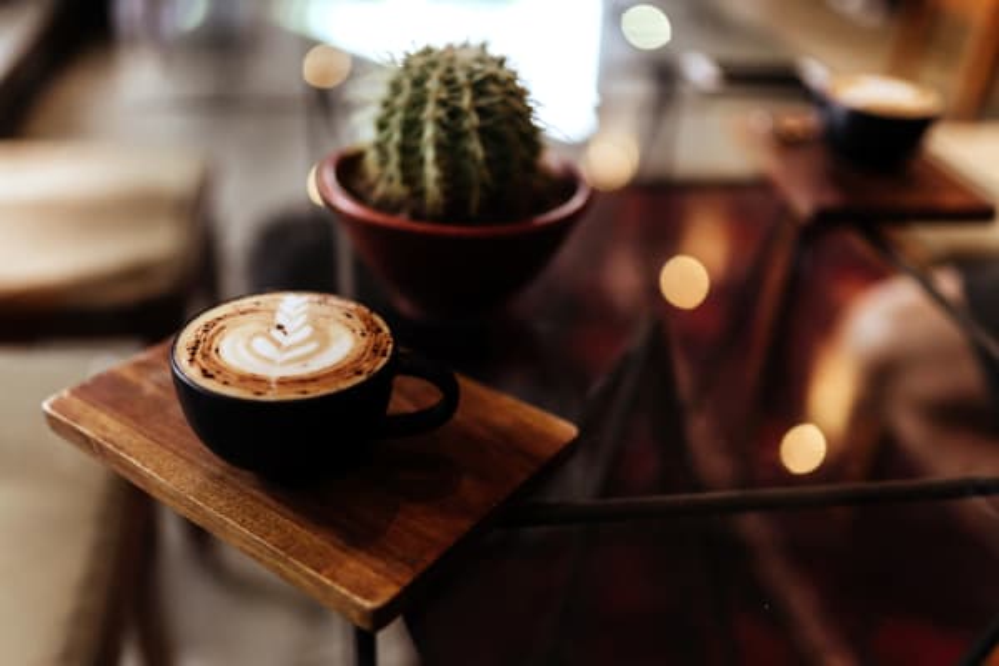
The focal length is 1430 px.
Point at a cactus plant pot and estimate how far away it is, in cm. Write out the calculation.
Position in the image: (450, 247)
Edge pixels: (347, 233), (553, 253)
Size in the image = √((553 - 347)² + (253 - 233)²) = 207 px
True size ≈ 12.5 cm
Distance = focal length × true size / size in the image = 1430 × 12.5 / 207 = 86.4 cm
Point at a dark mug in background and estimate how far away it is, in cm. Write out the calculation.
Position in the image: (876, 119)
Edge pixels: (820, 110), (931, 124)
Size in the image = √((931 - 820)² + (124 - 110)²) = 112 px
True size ≈ 8.7 cm
Distance = focal length × true size / size in the image = 1430 × 8.7 / 112 = 111.1 cm
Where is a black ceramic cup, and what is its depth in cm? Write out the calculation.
Position in the image: (310, 418)
Edge pixels: (190, 425), (457, 405)
Size in the image = √((457 - 190)² + (425 - 405)²) = 268 px
True size ≈ 12.3 cm
Distance = focal length × true size / size in the image = 1430 × 12.3 / 268 = 65.6 cm
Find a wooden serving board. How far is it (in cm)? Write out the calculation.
Position in the image: (338, 513)
Edge pixels: (54, 428), (503, 503)
Size in the image = √((503 - 54)² + (503 - 428)²) = 455 px
True size ≈ 21.8 cm
Distance = focal length × true size / size in the image = 1430 × 21.8 / 455 = 68.5 cm
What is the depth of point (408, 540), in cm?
66.1
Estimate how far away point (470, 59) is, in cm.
83.2
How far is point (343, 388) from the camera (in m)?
0.650
